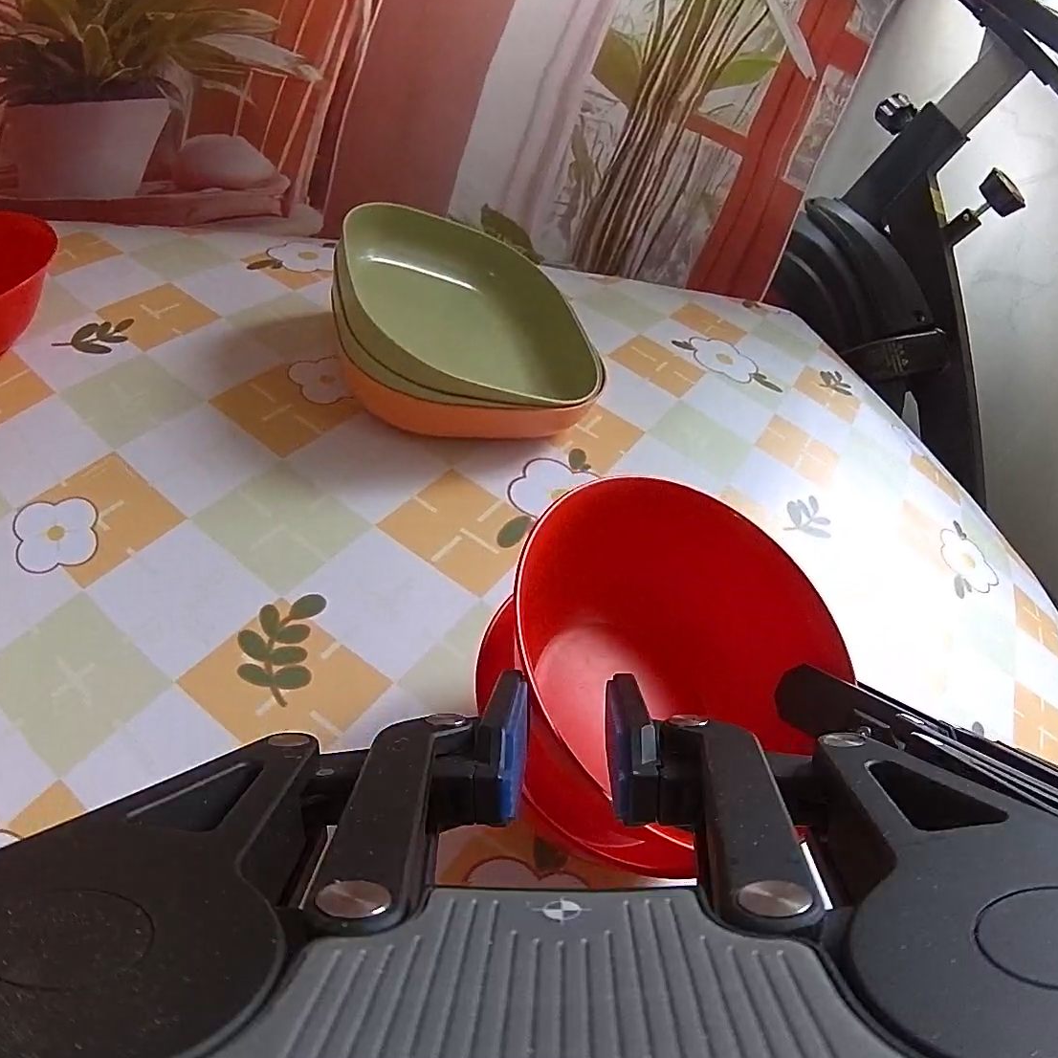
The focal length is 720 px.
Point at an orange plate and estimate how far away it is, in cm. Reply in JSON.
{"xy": [463, 425], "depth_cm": 33.8}
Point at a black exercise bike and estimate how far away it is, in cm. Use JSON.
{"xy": [941, 275], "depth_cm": 71.6}
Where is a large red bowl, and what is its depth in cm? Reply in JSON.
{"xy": [673, 600], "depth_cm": 23.0}
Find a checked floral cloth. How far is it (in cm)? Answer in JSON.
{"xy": [99, 542], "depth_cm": 24.4}
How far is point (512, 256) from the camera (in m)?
0.424
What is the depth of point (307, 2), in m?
0.414
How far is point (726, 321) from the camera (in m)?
0.587
